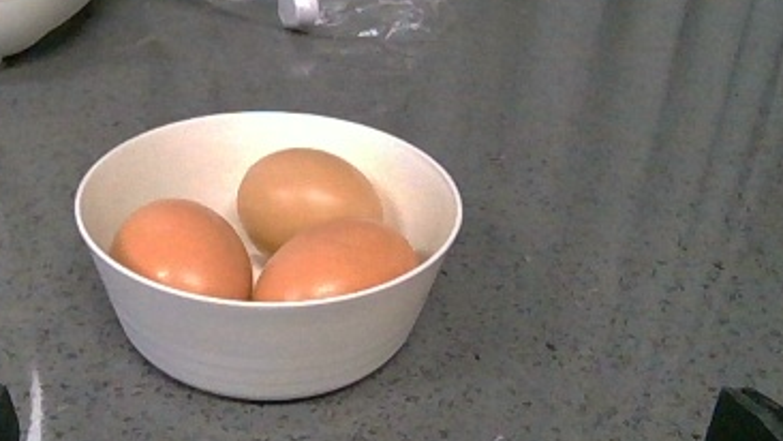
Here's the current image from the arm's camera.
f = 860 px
What's the approach-axis offset to the egg @ x=174, y=240 from the fingertips in centimetres? Tell me briefly. Answer: About 14.0 cm.
How far to go forward till I'm level with the bowl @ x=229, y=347 in centimetres? Tell me briefly. Answer: 10.8 cm more.
sideways move needed to align with the egg @ x=174, y=240 in centimetres? Tell me briefly. Answer: 3.9 cm left, approximately.
You're trying to reach the bowl. Move left or right? Tell me briefly. Answer: left
